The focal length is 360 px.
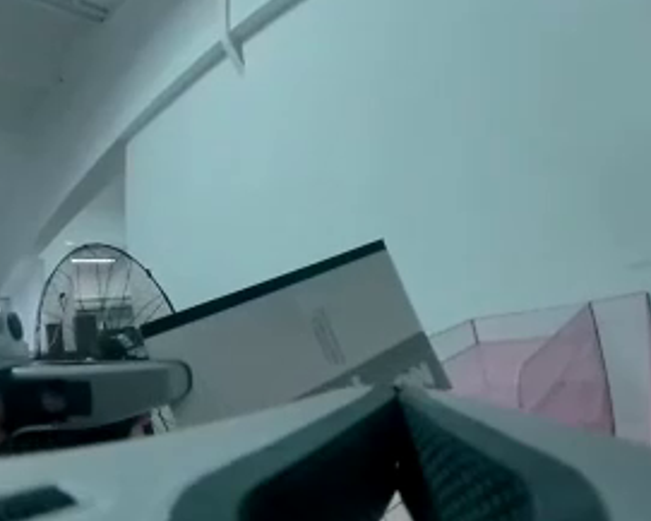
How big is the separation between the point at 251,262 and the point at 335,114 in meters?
0.525

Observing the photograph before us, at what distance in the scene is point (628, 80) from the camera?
48.3 centimetres

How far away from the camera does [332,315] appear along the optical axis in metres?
0.290

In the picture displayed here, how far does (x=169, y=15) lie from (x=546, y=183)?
1848mm

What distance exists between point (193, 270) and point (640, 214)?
54.63 inches

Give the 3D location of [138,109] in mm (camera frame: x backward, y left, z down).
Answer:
(-1650, 935, -699)

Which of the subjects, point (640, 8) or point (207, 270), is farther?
point (207, 270)

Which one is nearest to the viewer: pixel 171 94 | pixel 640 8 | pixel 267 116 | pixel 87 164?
pixel 640 8

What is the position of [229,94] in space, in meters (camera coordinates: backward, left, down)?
(-1.252, 0.367, -0.586)

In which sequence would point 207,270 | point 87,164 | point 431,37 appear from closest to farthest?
1. point 431,37
2. point 207,270
3. point 87,164

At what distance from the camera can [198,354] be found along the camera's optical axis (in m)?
0.259

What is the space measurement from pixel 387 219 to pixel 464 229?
193mm

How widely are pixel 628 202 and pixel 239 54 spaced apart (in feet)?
4.237

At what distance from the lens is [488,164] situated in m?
0.683

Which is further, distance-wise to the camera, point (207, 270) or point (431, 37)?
point (207, 270)

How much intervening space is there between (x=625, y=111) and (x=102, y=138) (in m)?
2.428

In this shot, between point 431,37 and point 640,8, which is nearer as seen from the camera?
point 640,8

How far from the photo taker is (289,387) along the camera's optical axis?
10.57 inches

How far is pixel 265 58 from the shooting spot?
1133mm

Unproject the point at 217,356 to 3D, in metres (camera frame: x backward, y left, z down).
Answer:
(-0.262, 0.078, 0.068)

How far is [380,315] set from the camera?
300 mm

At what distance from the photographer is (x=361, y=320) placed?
295 mm

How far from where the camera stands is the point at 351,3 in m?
0.904
